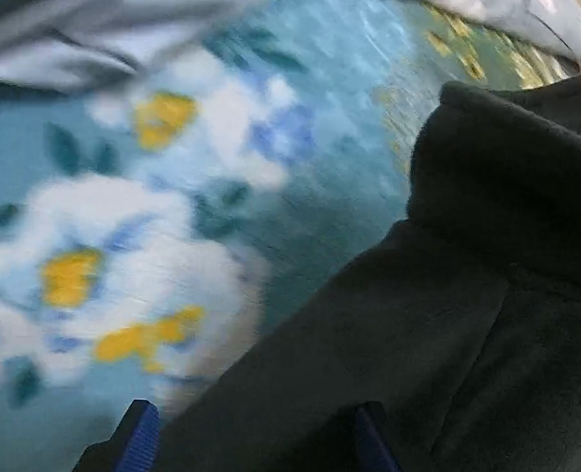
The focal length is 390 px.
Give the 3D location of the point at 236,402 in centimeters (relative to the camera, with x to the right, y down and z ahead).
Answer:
(-1.6, 5.2, 11.3)

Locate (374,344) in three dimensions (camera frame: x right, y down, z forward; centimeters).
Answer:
(2.7, 3.3, 11.7)

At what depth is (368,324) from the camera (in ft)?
0.401

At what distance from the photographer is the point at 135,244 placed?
0.135 meters

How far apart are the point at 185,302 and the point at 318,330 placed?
0.052 m

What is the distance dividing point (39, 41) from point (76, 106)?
0.033 meters

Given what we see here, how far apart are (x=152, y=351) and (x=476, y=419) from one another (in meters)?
0.114

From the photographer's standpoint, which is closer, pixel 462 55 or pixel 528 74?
pixel 462 55

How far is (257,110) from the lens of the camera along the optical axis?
17.3 cm

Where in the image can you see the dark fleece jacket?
(532, 314)

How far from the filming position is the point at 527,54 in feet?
1.429

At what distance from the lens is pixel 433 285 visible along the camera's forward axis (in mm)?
126

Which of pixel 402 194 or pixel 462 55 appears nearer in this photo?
pixel 402 194

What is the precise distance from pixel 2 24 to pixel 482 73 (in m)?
0.376

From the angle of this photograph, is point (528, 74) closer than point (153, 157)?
No

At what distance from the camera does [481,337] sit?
0.113 metres

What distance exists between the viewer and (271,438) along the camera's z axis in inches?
4.08

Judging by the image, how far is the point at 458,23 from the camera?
12.77 inches
